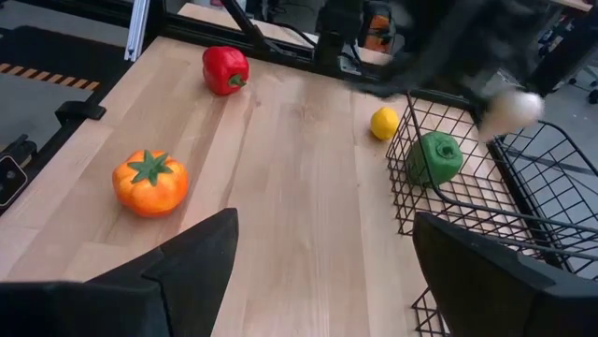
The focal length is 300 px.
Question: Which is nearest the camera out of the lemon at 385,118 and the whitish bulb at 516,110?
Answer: The whitish bulb

